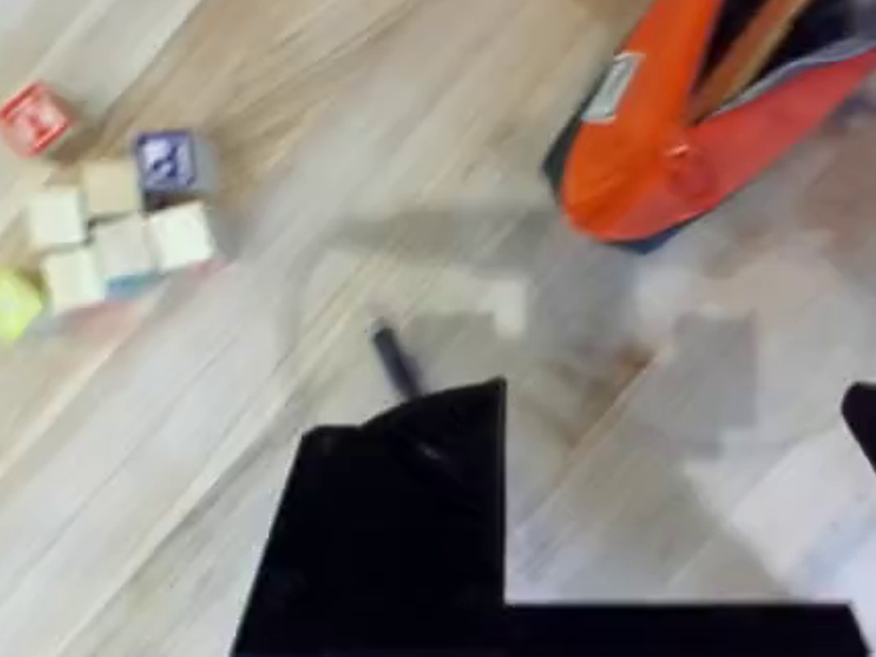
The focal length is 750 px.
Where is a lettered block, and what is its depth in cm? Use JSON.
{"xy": [33, 118], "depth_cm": 38.7}
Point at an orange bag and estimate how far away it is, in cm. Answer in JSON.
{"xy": [649, 159], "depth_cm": 33.2}
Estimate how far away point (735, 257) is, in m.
0.42
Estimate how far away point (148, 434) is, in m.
0.42
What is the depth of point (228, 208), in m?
0.42
